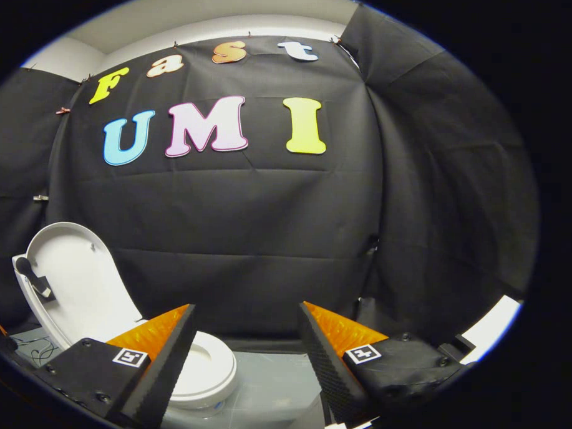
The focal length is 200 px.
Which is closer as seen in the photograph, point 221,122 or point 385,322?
point 385,322

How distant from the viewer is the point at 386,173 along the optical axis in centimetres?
76.3

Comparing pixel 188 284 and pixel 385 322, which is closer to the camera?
pixel 385 322

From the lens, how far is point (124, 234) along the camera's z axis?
0.70 metres

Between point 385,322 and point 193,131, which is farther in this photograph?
point 193,131

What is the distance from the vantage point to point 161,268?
0.71 metres

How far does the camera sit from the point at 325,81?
0.82 metres

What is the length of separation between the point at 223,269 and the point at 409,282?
2.241ft

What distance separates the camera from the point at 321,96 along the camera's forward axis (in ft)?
2.65

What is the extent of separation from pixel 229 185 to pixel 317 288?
0.57 m

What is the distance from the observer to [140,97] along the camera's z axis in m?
0.75

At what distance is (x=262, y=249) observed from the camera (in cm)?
74.3

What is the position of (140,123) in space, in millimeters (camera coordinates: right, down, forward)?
(-698, -557, 742)

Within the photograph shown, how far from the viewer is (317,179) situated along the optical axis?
2.527ft

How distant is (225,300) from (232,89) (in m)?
1.09

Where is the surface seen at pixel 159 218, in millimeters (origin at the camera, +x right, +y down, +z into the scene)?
(-511, 13, 722)

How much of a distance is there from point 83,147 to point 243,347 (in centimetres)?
154.9
